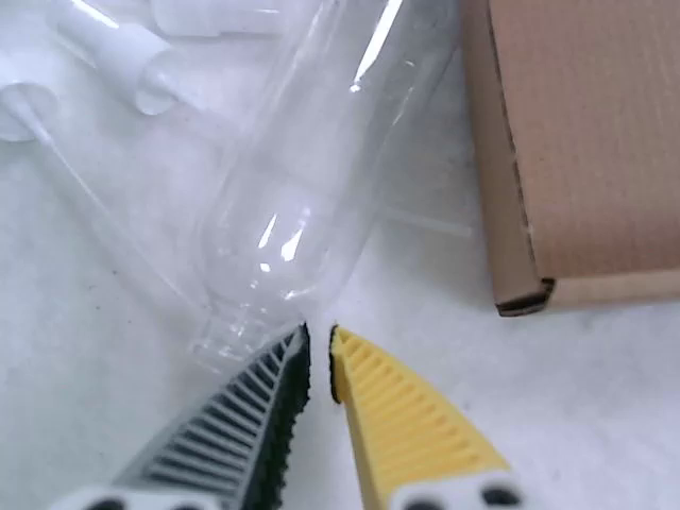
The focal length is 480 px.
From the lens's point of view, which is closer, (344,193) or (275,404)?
(275,404)

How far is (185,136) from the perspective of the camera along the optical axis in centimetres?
16.1

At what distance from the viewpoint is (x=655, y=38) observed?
0.14m

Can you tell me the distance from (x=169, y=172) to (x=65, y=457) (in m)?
0.09

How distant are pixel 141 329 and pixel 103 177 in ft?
0.18

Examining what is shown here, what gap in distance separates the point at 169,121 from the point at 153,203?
29 mm

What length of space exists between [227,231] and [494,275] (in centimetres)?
8.1

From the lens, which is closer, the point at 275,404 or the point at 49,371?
the point at 275,404

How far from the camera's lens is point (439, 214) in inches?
5.67

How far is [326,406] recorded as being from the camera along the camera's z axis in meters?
0.14

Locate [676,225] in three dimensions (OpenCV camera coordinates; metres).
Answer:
(0.093, -0.009, 0.133)

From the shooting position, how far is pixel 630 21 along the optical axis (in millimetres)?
146

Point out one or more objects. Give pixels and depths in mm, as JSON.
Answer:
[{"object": "spray tops", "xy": [126, 58], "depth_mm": 153}, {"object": "bottles", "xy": [308, 181], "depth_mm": 152}]

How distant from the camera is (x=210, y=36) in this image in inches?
6.56

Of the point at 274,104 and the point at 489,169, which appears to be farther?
the point at 274,104

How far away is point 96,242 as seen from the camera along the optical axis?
0.518 feet

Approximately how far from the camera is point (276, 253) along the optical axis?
14.7cm

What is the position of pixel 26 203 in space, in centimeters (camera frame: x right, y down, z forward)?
(-10.7, -1.8, 16.4)
